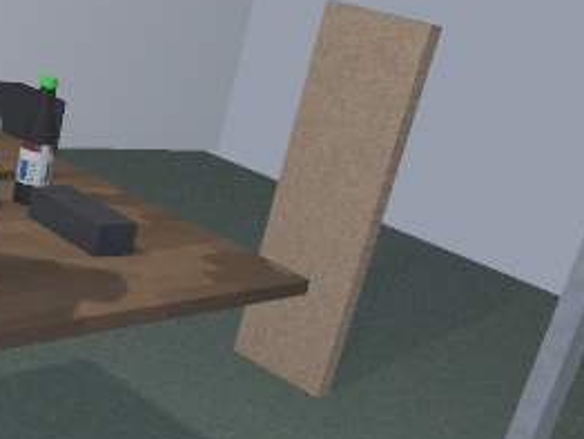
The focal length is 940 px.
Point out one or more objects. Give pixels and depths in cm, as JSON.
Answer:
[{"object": "box", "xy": [83, 221], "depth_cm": 150.2}]

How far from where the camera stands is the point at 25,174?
164.7cm

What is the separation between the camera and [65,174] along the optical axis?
193.8 centimetres

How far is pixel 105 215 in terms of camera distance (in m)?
1.532

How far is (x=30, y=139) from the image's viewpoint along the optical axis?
1.632 metres
